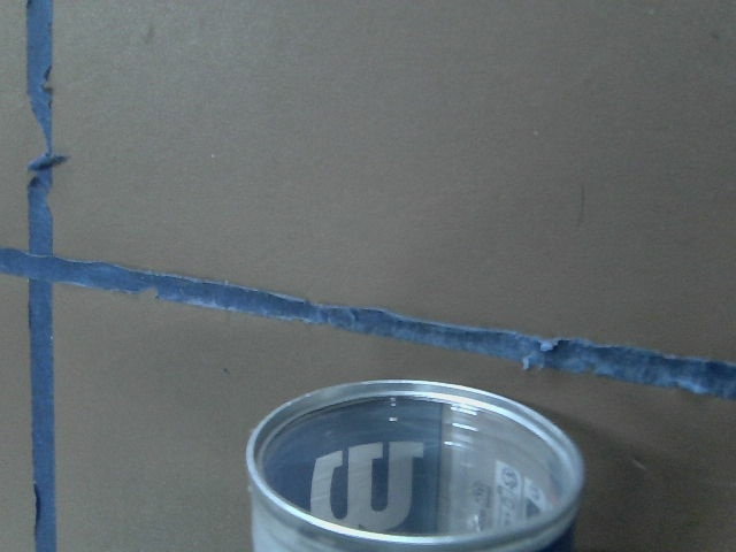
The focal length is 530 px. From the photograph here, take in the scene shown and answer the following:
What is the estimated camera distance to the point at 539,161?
0.145 metres

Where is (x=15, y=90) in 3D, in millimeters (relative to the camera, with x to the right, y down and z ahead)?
(-120, -64, 180)

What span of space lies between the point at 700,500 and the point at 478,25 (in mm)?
144

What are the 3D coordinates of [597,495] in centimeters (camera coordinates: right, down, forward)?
(6.6, 6.3, 15.5)

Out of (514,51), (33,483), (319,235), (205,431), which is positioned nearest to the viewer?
(514,51)

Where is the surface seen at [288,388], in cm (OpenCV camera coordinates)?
(-2.6, 3.5, 17.3)

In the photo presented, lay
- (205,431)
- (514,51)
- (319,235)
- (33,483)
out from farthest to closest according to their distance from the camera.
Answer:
(33,483)
(205,431)
(319,235)
(514,51)

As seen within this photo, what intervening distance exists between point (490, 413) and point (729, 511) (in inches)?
2.79

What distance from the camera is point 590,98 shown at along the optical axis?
5.49 inches

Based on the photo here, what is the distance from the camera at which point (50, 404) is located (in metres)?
0.198

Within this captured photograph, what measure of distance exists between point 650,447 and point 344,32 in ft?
0.476

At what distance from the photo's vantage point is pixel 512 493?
15.0cm

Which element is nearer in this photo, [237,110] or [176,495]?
[237,110]

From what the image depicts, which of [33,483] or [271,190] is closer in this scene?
[271,190]

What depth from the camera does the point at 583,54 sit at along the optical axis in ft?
0.454

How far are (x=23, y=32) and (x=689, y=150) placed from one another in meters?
0.206

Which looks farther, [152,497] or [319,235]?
[152,497]

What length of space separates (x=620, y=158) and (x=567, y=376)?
61 millimetres

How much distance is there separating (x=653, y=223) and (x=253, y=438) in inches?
4.86

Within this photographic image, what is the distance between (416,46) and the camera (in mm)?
148

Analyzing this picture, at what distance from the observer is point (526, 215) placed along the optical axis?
0.484 feet

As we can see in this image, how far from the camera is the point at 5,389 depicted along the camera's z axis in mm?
201

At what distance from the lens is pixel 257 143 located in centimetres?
16.3
